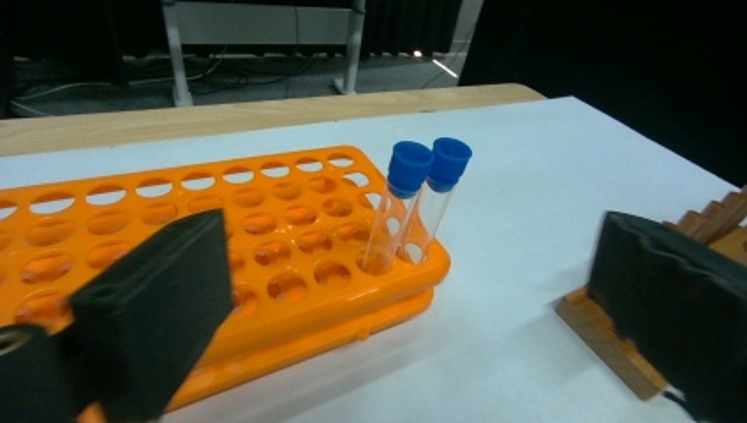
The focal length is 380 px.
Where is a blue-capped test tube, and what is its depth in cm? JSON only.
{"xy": [411, 163], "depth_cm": 14.4}
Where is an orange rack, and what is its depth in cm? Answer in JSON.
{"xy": [296, 198], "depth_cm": 22.4}
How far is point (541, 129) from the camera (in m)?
0.47
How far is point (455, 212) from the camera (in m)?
0.32
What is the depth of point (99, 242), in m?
0.18
